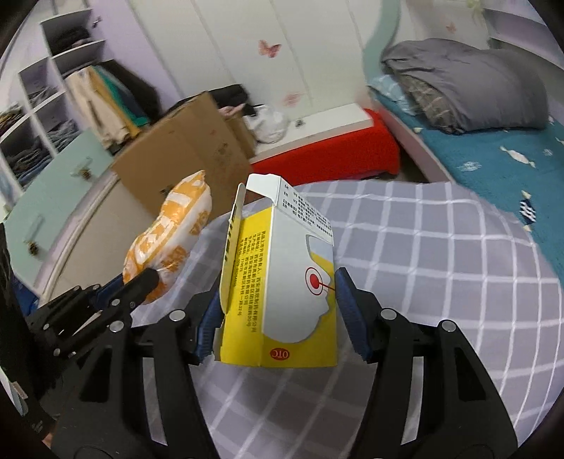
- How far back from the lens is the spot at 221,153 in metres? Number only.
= 0.842
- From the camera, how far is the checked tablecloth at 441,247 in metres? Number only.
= 0.146
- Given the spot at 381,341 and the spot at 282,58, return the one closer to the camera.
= spot at 381,341
